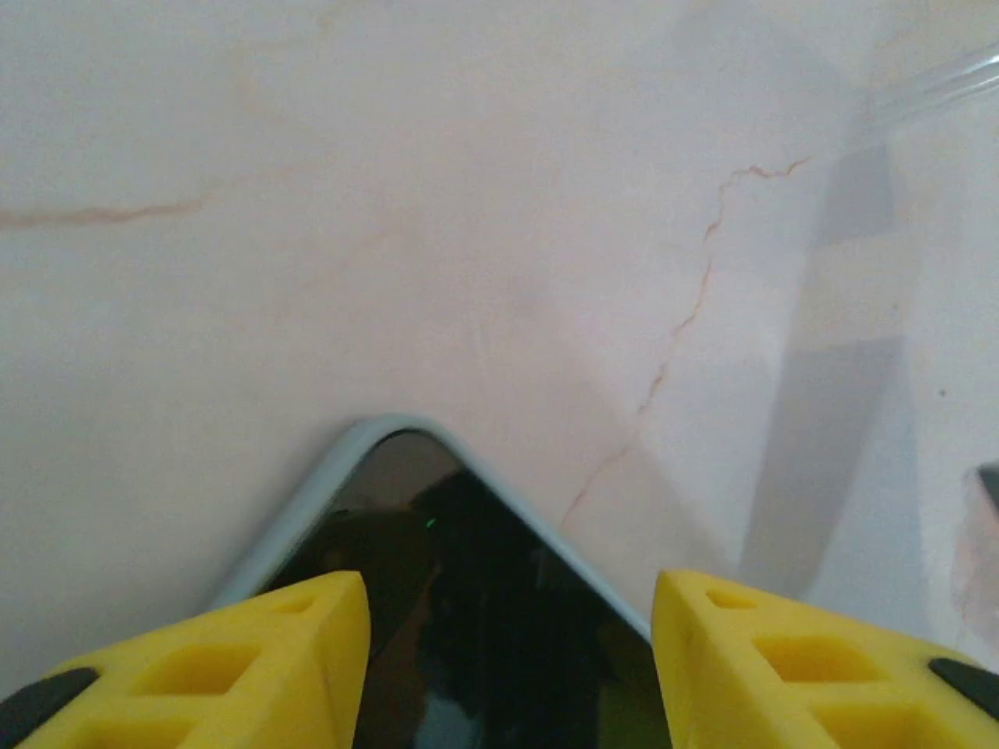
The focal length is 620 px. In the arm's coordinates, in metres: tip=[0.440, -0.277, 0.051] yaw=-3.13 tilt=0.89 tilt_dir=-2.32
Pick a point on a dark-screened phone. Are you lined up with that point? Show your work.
Dark-screened phone: at (469, 609)
Going straight down, the gripper lands at: (422, 579)
Error right in the picture ≈ 0.010 m
Error up in the picture ≈ -0.007 m
Picture right, in the arm's axes = (cos(yaw), sin(yaw)) = (cos(-3.13), sin(-3.13)) = (-1.000, -0.012)
Picture up, in the arm's axes = (-sin(yaw), cos(yaw)) = (0.012, -1.000)
Move = error right · picture right + error up · picture up = 0.010 · (-1.000, -0.012) + (-0.007) · (0.012, -1.000) = (-0.010, 0.007) m
New position = tip + move = (0.440, -0.277) + (-0.010, 0.007) = (0.430, -0.270) m
Length of the move = √((-0.010)² + 0.007²) = 0.012 m
Lined up (within 0.02 m)? 0.012 < 0.02, so yes
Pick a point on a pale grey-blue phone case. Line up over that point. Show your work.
Pale grey-blue phone case: at (383, 423)
Going straight down, the gripper lands at: (422, 579)
Error right in the picture ≈ -0.007 m
Error up in the picture ≈ 0.029 m
Picture right, in the arm's axes = (cos(yaw), sin(yaw)) = (cos(-3.13), sin(-3.13)) = (-1.000, -0.012)
Picture up, in the arm's axes = (-sin(yaw), cos(yaw)) = (0.012, -1.000)
Move = error right · picture right + error up · picture up = -0.007 · (-1.000, -0.012) + 0.029 · (0.012, -1.000) = (0.007, -0.029) m
New position = tip + move = (0.440, -0.277) + (0.007, -0.029) = (0.447, -0.306) m
Length of the move = √(0.007² + (-0.029)²) = 0.030 m
Already lined up (within 0.02 m)? 0.030 ≥ 0.02, so no
